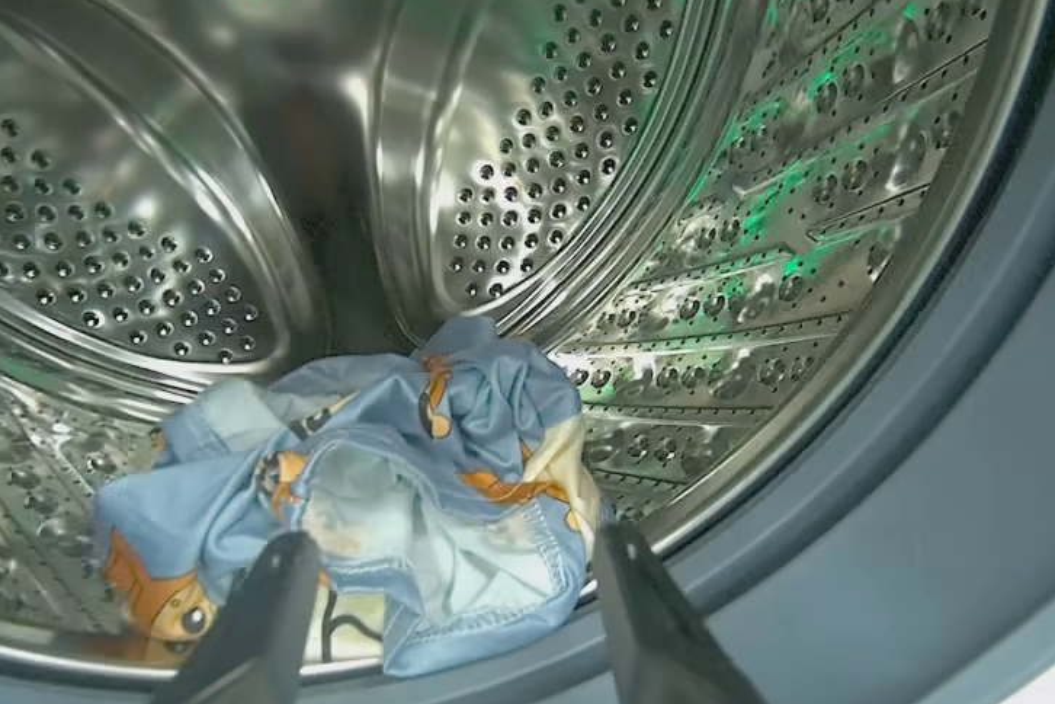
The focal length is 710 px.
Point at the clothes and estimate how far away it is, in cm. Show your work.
Location: (374, 498)
Opposite edges: (114, 585), (582, 458)
Apparent span = sqrt((582 - 114)^2 + (585 - 458)^2) = 485 px
Physical span: about 14.6 cm
Distance from the camera = focal length * physical span / apparent span = 710 * 14.6 / 485 = 21.4 cm
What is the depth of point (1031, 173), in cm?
13.5
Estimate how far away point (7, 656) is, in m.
0.169
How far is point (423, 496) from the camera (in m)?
0.210
